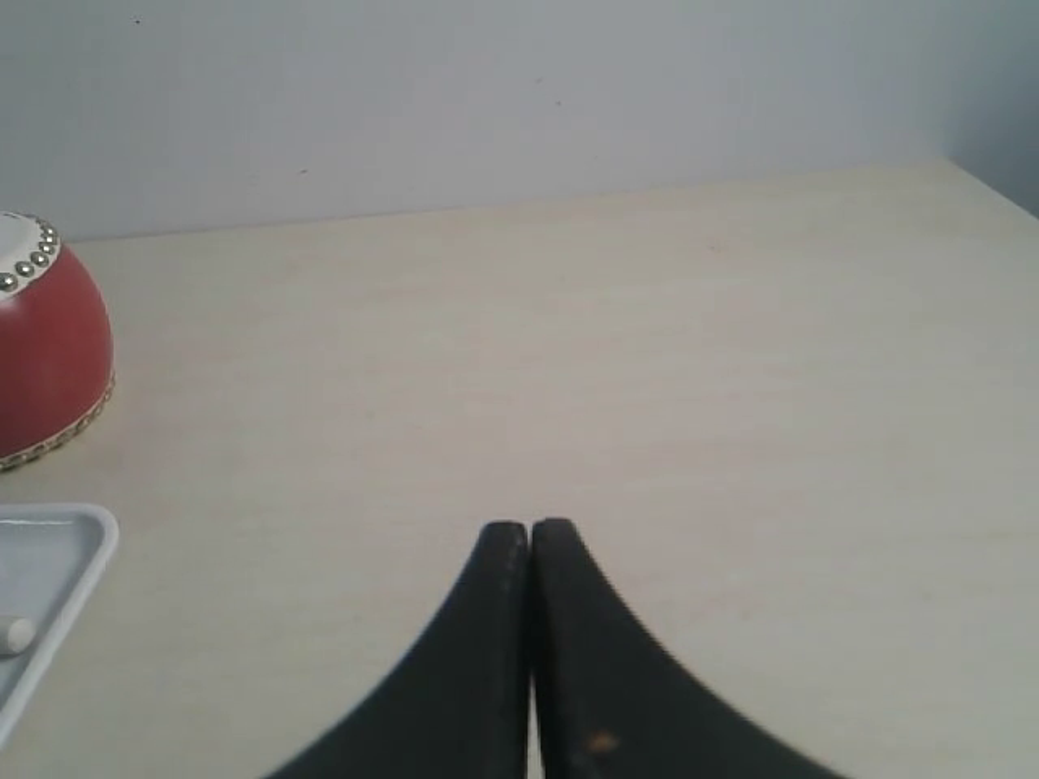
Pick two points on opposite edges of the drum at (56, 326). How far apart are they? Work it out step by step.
Physical size ≈ 11.9 cm
Endpoints: (56, 231), (56, 447)
Size in the image = 447 - 231 = 216 px
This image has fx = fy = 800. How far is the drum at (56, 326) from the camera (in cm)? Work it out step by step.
Distance = focal length × physical size / size in the image = 800 × 11.9 / 216 = 44.1 cm
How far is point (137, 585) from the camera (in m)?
0.356
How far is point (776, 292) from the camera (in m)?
0.543
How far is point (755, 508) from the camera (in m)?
0.377
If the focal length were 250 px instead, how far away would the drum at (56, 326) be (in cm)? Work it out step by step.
Distance = focal length × physical size / size in the image = 250 × 11.9 / 216 = 13.8 cm
